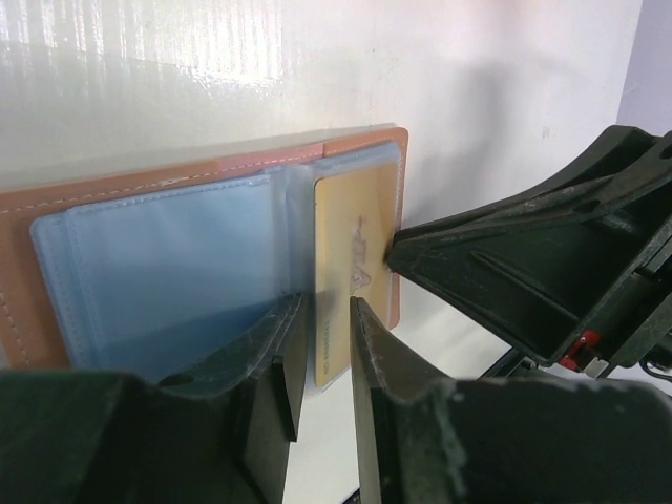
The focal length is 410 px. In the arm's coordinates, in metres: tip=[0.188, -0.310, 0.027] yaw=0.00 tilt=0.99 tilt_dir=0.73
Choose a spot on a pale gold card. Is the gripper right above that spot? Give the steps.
Pale gold card: pixel (354, 261)
Spot straight below the gripper: (311, 294)
Offset right in the image ~ 0.027 m
Offset up in the image ~ 0.006 m
Image right, in the arm's axes = (cos(yaw), sin(yaw)) = (cos(0.00), sin(0.00)) = (1.000, 0.000)
Image up, in the arm's axes = (-sin(yaw), cos(yaw)) = (0.000, 1.000)
Move = offset right * image right + offset up * image up = 0.027 * (1.000, 0.000) + 0.006 * (0.000, 1.000) = (0.027, 0.006) m
Target = tip + move = (0.188, -0.310) + (0.027, 0.006) = (0.215, -0.304) m
Distance to move = sqrt(0.027**2 + 0.006**2) = 0.028 m
Lined up (within 0.02 m)? 0.028 >= 0.02, so no
